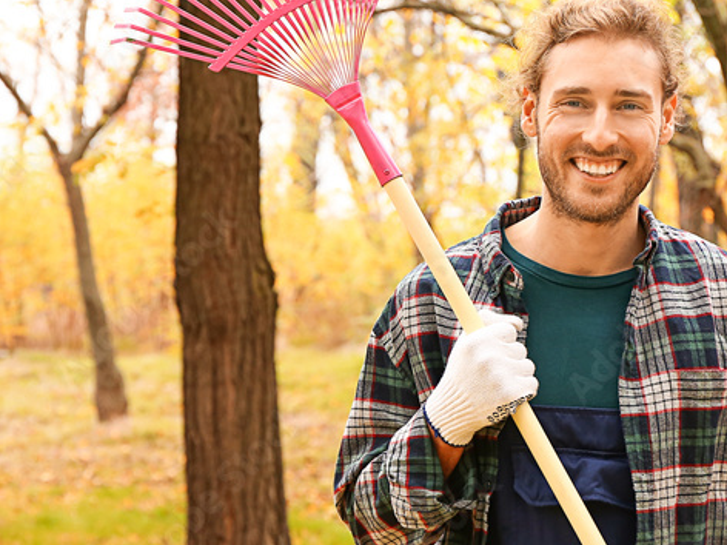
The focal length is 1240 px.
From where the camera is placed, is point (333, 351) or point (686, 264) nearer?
point (686, 264)

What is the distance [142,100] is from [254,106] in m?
11.9

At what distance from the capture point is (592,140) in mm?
2202

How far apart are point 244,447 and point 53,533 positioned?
259cm

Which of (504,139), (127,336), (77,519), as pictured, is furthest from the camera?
(127,336)

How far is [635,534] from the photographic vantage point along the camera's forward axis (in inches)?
85.7

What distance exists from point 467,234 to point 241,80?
25.7ft

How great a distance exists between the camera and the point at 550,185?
89.1 inches

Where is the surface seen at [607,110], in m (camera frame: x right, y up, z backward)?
(0.43, 0.29, -2.23)

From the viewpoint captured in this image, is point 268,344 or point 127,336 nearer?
point 268,344

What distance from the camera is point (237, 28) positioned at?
2.55 meters

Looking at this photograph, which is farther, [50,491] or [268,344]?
[50,491]

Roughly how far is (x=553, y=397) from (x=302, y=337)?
1935 centimetres

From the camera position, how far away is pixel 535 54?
7.88 feet

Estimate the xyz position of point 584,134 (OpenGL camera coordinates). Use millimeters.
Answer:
(389, 243, -2214)

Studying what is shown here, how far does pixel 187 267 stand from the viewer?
6586 mm

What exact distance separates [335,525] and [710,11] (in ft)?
14.0

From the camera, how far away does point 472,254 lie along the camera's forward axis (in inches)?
94.4

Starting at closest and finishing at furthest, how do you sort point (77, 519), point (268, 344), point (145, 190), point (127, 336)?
1. point (268, 344)
2. point (77, 519)
3. point (145, 190)
4. point (127, 336)

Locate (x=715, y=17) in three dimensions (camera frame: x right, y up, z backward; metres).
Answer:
(1.88, 1.36, -6.77)

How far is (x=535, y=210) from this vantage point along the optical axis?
101 inches

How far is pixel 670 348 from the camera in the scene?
2.18 m

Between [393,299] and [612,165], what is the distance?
0.49 meters
